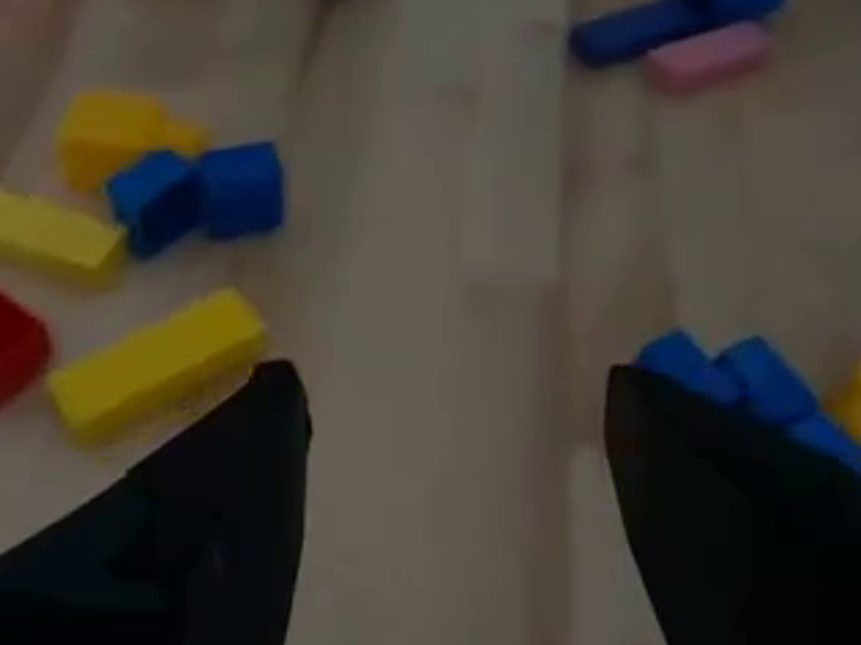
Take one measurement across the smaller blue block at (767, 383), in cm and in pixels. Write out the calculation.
True size ~ 3.1 cm
Opposite edges: (738, 344), (793, 418)
Size in pixels = sqrt((793 - 738)**2 + (418 - 344)**2) = 92 px
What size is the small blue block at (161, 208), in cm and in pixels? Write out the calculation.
True size ~ 3.6 cm
Opposite edges: (141, 160), (175, 241)
Size in pixels = sqrt((175 - 141)**2 + (241 - 160)**2) = 88 px
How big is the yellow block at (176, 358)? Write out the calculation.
True size ~ 7.6 cm
Opposite edges: (61, 416), (259, 317)
Size in pixels = sqrt((259 - 61)**2 + (416 - 317)**2) = 221 px
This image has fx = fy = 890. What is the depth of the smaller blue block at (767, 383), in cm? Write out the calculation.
Depth = focal length * true size / size in pixels = 890 * 3.1 / 92 = 30.0 cm
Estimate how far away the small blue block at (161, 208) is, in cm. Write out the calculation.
Depth = focal length * true size / size in pixels = 890 * 3.6 / 88 = 36.4 cm
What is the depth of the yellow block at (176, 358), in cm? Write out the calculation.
Depth = focal length * true size / size in pixels = 890 * 7.6 / 221 = 30.6 cm
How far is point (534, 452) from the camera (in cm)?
32.1
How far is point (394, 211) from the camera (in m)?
0.393
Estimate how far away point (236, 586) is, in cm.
7.2
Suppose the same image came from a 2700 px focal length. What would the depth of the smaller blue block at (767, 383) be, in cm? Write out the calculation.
Depth = focal length * true size / size in pixels = 2700 * 3.1 / 92 = 91.0 cm
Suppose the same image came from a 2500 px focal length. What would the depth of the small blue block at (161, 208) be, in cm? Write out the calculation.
Depth = focal length * true size / size in pixels = 2500 * 3.6 / 88 = 102.3 cm
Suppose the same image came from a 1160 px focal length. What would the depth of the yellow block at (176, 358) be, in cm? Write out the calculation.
Depth = focal length * true size / size in pixels = 1160 * 7.6 / 221 = 39.9 cm
